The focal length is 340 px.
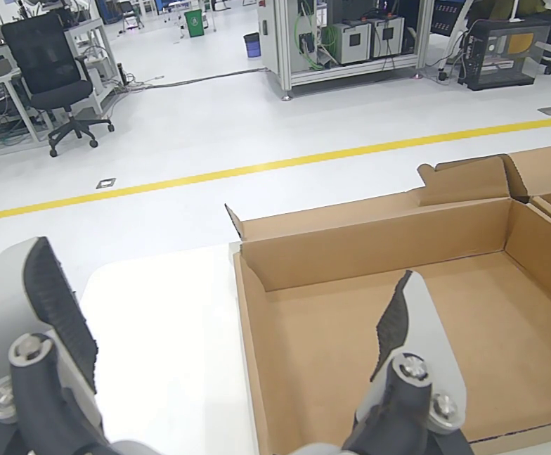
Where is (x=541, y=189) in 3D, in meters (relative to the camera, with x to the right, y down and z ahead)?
(0.301, -0.043, 0.417)

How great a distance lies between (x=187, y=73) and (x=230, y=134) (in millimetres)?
2020

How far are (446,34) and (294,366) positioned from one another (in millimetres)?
3482

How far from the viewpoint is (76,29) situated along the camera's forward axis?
2.839 metres

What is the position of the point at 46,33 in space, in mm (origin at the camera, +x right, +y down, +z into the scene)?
(-1837, -1586, 2507)

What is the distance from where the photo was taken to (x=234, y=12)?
6.106 metres

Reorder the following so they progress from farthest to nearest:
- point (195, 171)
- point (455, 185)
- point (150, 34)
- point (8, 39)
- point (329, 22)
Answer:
point (150, 34), point (329, 22), point (8, 39), point (195, 171), point (455, 185)

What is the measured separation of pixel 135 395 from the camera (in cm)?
31.1

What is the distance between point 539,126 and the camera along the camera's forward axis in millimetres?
2275

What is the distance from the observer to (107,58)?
3733 mm

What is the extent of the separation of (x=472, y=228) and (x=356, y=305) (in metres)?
0.162

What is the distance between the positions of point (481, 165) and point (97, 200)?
2067mm

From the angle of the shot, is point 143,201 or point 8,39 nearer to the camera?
point 143,201

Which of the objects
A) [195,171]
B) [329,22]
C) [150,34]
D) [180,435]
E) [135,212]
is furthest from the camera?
[150,34]

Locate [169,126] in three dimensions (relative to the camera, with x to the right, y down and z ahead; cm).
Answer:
(-90.6, -87.5, 285.6)

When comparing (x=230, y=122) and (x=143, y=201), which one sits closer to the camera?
(x=143, y=201)

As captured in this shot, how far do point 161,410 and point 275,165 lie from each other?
1.932 meters

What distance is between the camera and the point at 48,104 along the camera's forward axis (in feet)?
8.459

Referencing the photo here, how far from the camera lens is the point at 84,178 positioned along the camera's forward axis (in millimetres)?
2257

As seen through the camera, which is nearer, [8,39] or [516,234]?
[516,234]

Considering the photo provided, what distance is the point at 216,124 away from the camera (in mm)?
2786

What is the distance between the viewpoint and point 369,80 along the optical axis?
3.181 metres

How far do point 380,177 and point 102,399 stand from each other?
1.854m
